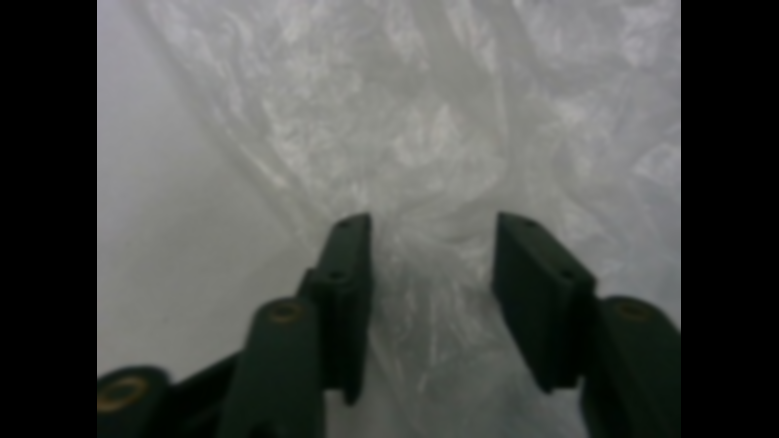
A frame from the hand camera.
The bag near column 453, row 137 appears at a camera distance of five inches.
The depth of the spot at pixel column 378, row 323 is four inches.
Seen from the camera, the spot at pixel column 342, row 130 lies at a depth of five inches.
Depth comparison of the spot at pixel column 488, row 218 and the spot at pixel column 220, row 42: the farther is the spot at pixel column 220, row 42.
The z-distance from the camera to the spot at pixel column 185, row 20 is five inches.
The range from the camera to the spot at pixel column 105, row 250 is five inches.
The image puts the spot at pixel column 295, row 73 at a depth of five inches.
